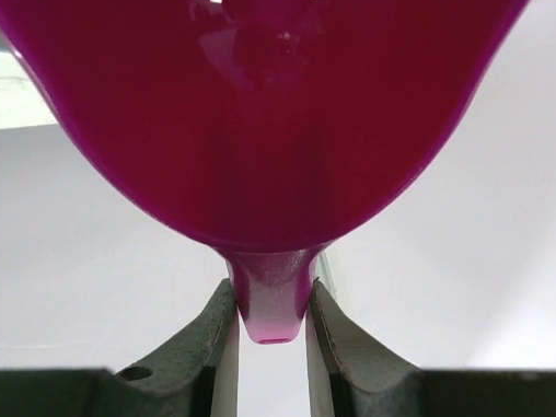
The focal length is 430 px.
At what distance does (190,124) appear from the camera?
0.072m

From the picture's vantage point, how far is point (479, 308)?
0.633 meters

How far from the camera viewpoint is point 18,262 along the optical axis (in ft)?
1.713

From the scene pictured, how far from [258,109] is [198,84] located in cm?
1.0

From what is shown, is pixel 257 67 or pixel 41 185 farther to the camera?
pixel 41 185

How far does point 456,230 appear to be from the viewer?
0.633 metres

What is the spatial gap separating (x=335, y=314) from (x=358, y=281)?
71.5 cm

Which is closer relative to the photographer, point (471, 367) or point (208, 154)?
point (208, 154)

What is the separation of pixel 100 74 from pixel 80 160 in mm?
572

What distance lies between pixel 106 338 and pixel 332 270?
1.423ft

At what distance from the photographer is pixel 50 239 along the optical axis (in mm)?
549

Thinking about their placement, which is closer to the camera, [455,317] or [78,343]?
[78,343]

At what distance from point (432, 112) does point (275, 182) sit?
2.9cm

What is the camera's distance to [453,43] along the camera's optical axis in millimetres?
61

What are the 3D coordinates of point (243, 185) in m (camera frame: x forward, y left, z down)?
(0.077, 0.006, -0.004)

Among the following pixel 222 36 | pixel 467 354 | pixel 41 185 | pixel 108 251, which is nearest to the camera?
pixel 222 36

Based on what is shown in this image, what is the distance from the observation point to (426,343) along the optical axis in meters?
0.714

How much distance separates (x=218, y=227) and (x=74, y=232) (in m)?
0.554

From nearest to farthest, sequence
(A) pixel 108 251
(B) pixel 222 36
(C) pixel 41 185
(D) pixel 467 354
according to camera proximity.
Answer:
(B) pixel 222 36, (C) pixel 41 185, (A) pixel 108 251, (D) pixel 467 354

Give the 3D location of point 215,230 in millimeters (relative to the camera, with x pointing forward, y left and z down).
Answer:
(80, 12, 4)

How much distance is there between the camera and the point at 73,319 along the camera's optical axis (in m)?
0.556

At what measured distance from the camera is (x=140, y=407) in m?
0.044

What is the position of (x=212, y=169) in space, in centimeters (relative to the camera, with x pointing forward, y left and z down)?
(7.6, 1.1, -0.7)
